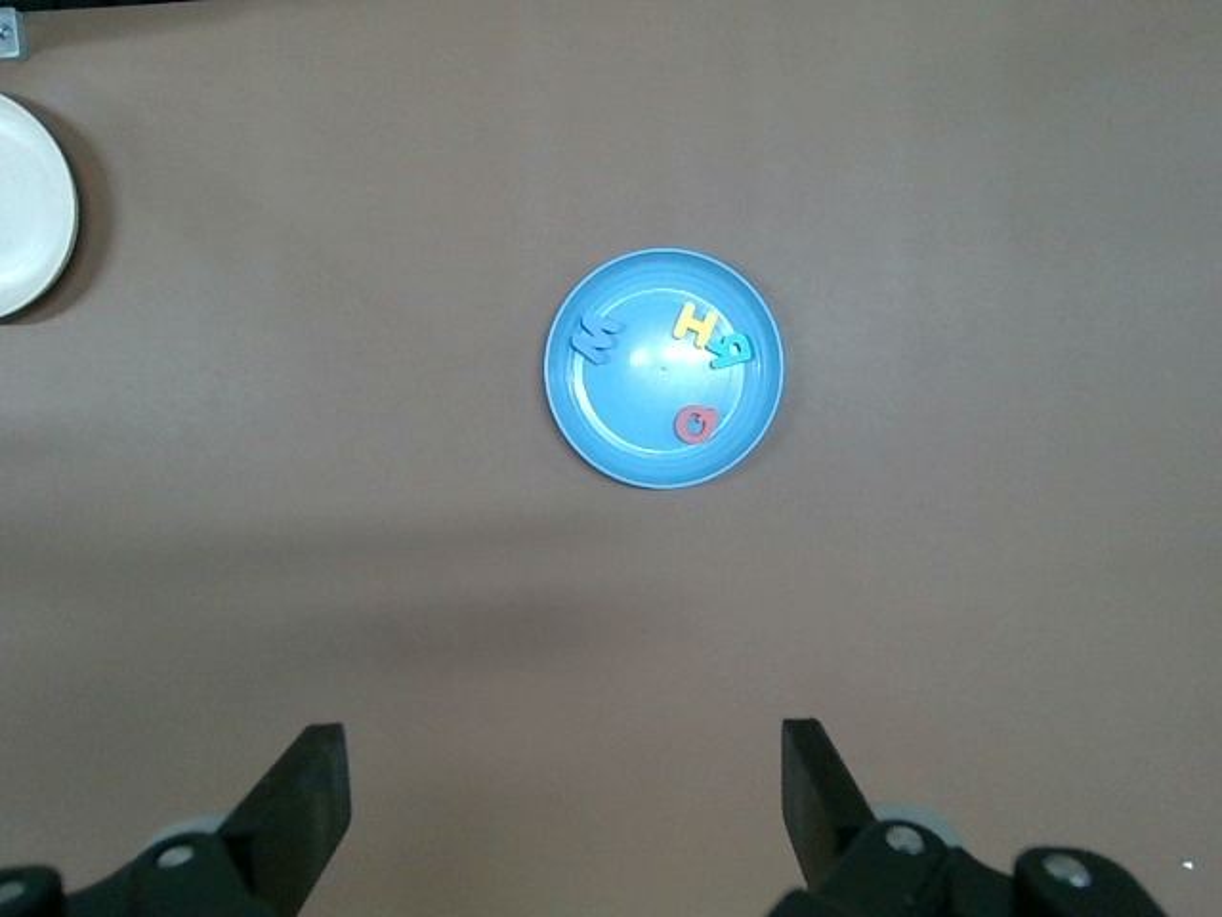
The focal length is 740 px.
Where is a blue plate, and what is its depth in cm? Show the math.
Position in the image: (631, 409)
Endpoints: (543, 368), (783, 368)
Size in the image = 783 - 543 = 240 px
Real size ≈ 19.9 cm
Distance = focal length * real size / size in the image = 740 * 19.9 / 240 = 61.4 cm
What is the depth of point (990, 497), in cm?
63.1
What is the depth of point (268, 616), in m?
0.662
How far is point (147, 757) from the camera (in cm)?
67.5
